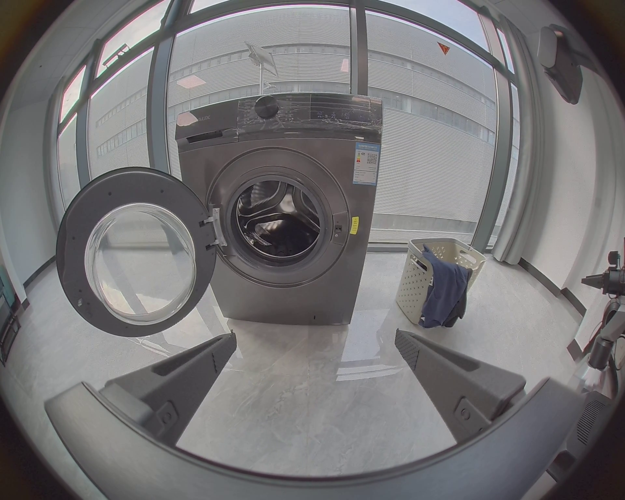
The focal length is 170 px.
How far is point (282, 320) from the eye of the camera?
697mm

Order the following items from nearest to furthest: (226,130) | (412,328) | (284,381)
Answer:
1. (226,130)
2. (284,381)
3. (412,328)

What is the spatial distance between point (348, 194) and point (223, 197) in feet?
1.199

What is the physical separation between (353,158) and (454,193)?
142.8 centimetres

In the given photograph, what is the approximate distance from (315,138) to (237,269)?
488 millimetres

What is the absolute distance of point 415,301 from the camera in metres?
0.678

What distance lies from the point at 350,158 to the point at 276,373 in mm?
731

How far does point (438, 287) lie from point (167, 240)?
2.716 feet

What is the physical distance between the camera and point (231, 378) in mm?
486

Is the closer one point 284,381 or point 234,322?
point 284,381

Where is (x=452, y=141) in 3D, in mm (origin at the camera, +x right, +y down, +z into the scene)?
(1147, -886, 979)

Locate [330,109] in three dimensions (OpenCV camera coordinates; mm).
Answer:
(45, -341, 338)

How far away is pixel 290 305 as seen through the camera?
25.58 inches

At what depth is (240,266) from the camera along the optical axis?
573mm

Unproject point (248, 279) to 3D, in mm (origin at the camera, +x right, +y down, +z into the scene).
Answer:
(-233, 108, 592)

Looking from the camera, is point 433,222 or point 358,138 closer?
point 358,138

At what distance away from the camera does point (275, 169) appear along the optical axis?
1.392 feet

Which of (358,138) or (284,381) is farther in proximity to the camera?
(284,381)

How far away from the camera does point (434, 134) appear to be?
0.971m

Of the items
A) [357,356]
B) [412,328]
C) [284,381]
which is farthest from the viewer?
[412,328]

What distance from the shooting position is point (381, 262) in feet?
3.978

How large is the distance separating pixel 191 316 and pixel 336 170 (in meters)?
0.913

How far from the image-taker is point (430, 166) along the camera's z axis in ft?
3.595
